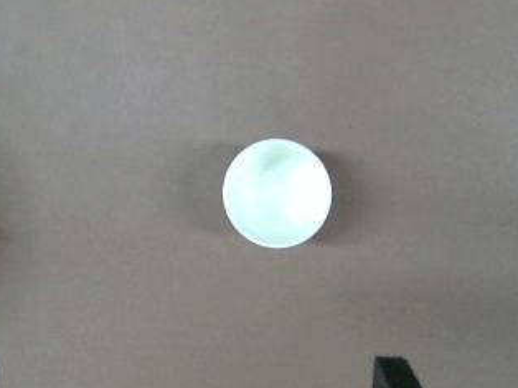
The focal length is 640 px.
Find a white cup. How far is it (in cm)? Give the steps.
Location: (276, 184)
Opposite edges: (239, 155), (316, 232)
Apparent span = √((316 − 239)² + (232 − 155)²) = 109 px
Physical span ≈ 7.7 cm
Distance = focal length × physical span / apparent span = 640 × 7.7 / 109 = 45.2 cm
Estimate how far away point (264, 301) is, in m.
0.540
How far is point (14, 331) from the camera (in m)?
0.569
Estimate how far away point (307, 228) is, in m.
0.454
